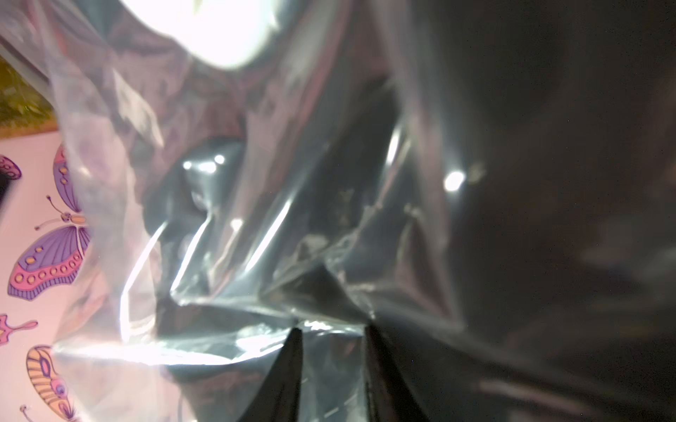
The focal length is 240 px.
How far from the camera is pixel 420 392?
90mm

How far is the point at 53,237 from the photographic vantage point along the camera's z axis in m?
0.57

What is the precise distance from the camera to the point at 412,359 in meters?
0.09

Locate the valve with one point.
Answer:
(219, 29)

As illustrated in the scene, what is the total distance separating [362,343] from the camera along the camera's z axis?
102 mm

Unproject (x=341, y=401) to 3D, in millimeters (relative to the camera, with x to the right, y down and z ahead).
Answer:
(4, 80, 105)

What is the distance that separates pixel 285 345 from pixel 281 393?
0.02 m

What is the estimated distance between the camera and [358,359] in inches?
4.07

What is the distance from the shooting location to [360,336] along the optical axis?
0.10 meters

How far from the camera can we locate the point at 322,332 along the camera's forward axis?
0.11 m

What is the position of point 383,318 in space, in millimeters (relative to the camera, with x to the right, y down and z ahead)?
(20, 41, 94)

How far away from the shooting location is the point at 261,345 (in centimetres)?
12.7
